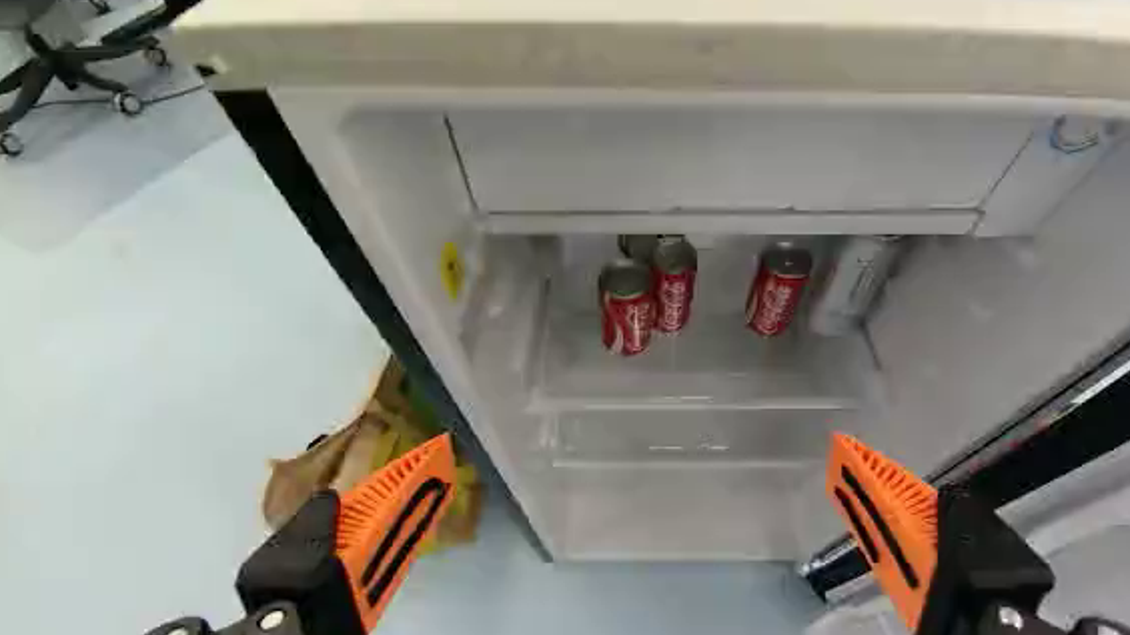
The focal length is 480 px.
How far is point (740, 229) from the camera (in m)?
0.33
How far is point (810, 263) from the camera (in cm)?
50.1
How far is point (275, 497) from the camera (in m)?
0.59
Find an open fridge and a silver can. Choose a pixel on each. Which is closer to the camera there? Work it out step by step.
Open fridge: at (718, 33), depth ≈ 14.1 cm
Silver can: at (852, 283), depth ≈ 49.4 cm
Compare the depths: 14.1 < 49.4
Closer: open fridge
